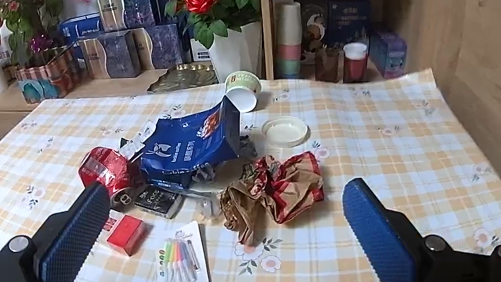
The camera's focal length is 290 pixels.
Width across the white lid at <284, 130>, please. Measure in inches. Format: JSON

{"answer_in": 4}

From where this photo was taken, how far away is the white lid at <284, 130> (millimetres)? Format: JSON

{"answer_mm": 593}

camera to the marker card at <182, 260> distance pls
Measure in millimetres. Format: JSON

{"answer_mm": 355}

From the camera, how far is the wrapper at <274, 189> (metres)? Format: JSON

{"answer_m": 0.40}

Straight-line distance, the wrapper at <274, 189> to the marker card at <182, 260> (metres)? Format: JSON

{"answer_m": 0.17}

